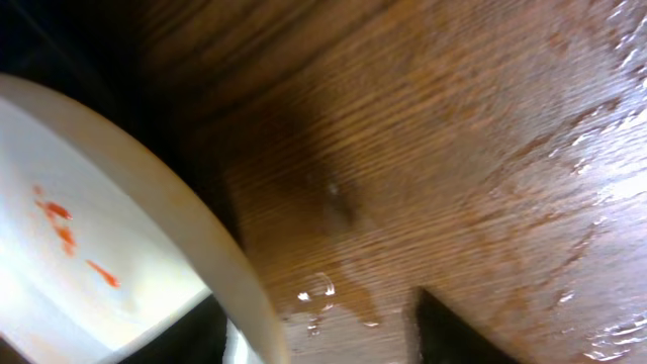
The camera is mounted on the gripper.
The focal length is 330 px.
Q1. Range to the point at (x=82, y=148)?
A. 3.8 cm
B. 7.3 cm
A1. B. 7.3 cm

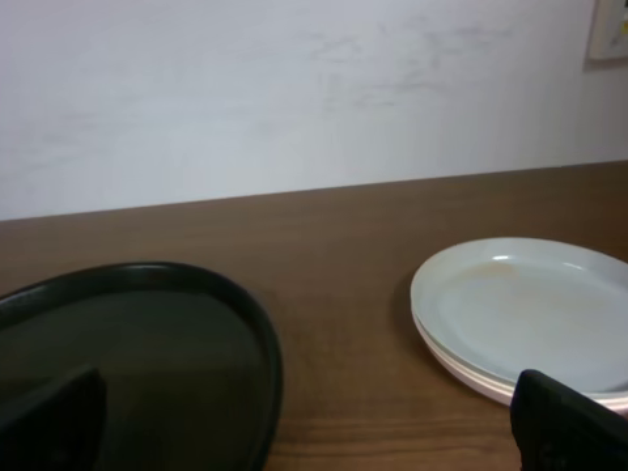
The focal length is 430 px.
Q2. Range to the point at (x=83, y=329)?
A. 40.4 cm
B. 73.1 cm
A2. A. 40.4 cm

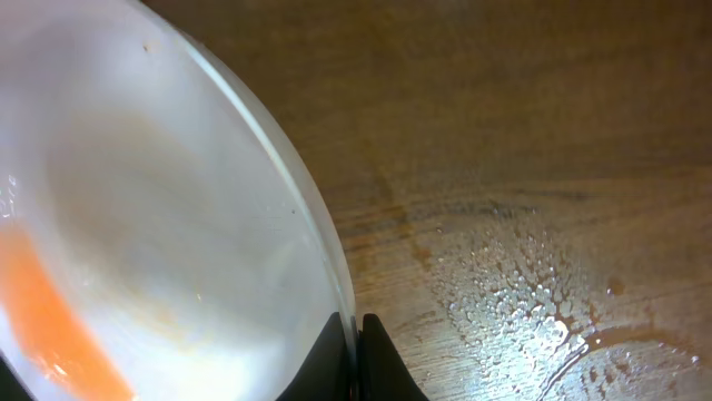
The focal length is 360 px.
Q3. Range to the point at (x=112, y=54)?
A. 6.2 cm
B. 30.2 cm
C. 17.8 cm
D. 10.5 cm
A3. D. 10.5 cm

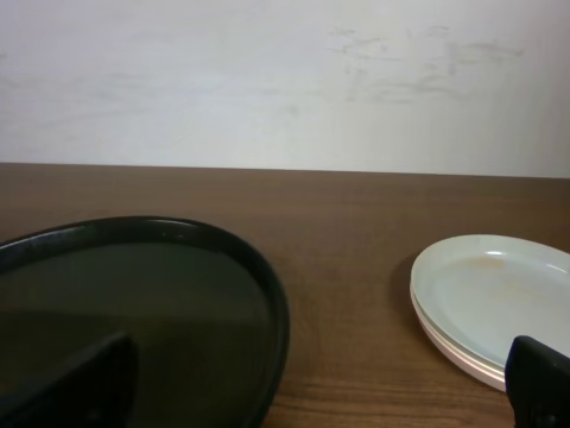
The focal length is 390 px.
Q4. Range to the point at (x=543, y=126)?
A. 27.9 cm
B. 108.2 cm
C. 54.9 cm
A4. C. 54.9 cm

